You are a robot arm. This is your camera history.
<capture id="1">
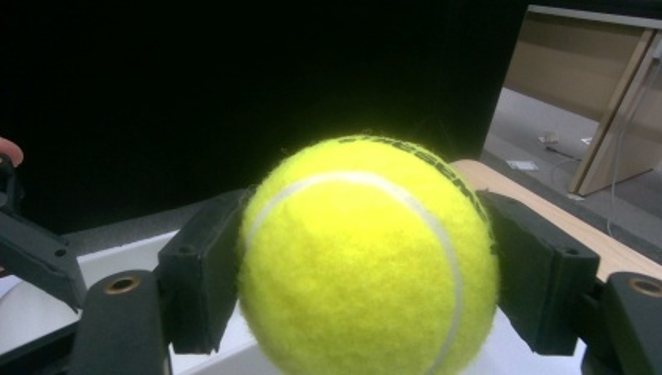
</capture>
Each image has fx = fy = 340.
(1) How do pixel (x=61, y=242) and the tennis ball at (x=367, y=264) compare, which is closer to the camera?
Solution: The tennis ball at (x=367, y=264)
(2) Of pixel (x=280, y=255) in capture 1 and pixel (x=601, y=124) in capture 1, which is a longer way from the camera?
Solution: Pixel (x=601, y=124) in capture 1
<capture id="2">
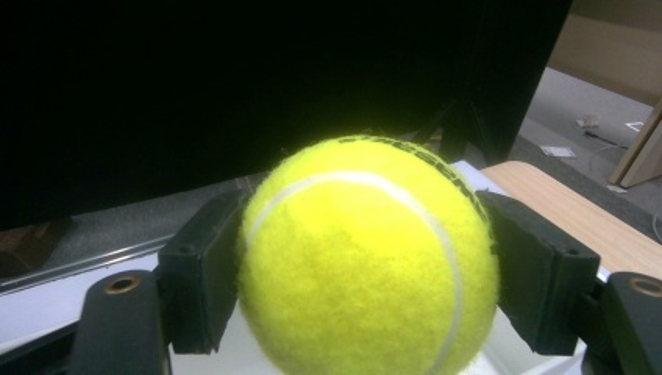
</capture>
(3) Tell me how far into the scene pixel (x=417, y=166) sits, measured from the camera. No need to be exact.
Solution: 8 centimetres
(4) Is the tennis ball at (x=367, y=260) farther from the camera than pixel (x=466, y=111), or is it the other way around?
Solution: Pixel (x=466, y=111)
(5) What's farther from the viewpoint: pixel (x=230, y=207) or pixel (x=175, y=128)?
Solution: Pixel (x=175, y=128)
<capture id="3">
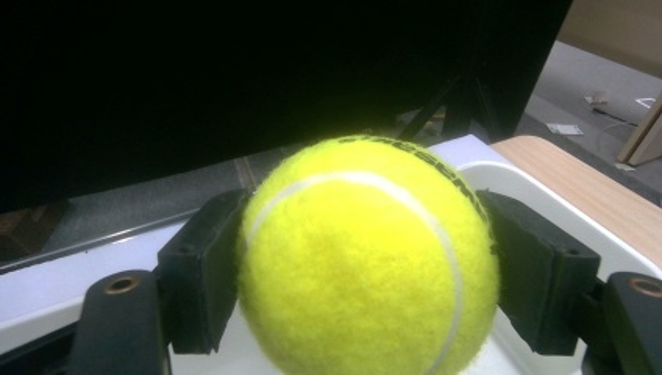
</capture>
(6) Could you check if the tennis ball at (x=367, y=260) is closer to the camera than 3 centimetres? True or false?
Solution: False
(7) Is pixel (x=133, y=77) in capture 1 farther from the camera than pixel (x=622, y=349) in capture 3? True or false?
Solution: True
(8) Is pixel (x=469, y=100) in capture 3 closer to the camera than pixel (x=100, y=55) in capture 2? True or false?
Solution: False
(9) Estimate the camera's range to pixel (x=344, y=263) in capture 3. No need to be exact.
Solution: 7 centimetres
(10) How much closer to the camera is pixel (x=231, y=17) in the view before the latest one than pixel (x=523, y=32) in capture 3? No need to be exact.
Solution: 20 centimetres
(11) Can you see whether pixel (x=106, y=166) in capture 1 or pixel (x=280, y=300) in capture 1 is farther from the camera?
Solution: Pixel (x=106, y=166) in capture 1
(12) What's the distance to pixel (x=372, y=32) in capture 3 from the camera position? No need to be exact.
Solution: 103 centimetres
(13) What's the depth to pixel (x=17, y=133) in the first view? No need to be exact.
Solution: 89 centimetres
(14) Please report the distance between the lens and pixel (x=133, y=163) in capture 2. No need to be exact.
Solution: 104 centimetres
